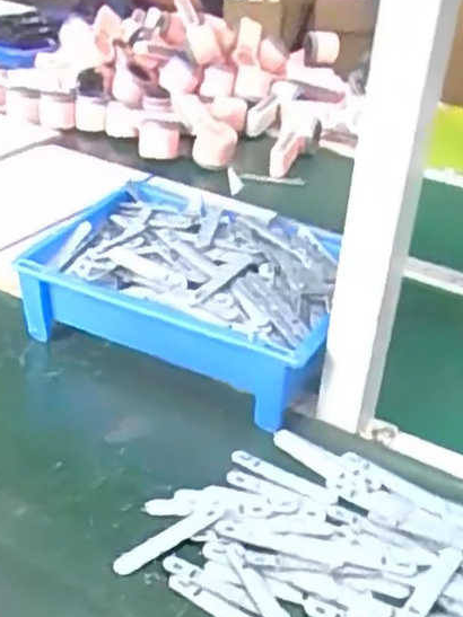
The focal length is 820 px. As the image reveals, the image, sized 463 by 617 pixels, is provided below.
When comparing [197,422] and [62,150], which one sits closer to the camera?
[197,422]

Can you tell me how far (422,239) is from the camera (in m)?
1.283

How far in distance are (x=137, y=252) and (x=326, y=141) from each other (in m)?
0.687

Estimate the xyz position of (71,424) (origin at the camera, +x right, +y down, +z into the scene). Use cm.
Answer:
(-14.3, 10.4, 72.7)

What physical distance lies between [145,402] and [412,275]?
1.171 feet

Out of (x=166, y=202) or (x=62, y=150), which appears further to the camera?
(x=62, y=150)

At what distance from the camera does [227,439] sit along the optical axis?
0.695 meters

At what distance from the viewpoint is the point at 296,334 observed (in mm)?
714

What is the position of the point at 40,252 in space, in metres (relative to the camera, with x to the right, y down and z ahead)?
(-0.192, -0.056, 0.826)

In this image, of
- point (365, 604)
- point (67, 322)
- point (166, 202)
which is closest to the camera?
point (365, 604)

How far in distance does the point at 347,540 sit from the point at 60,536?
21.4 cm

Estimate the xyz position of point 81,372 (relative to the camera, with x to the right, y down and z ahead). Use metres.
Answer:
(-0.144, 0.062, 0.786)

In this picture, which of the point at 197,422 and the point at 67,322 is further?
the point at 67,322

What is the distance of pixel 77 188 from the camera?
129.0 cm

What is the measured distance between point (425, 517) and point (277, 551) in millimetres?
122

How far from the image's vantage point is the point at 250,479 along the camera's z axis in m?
0.650

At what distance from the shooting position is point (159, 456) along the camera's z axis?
2.217 feet

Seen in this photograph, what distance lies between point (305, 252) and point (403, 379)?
0.560 ft

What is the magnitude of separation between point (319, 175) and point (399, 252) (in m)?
0.622

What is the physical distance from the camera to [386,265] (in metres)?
0.665

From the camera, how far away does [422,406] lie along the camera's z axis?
0.874 meters

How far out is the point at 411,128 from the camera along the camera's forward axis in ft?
1.974

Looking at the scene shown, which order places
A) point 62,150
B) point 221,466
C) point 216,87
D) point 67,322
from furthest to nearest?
point 216,87 > point 62,150 > point 67,322 > point 221,466
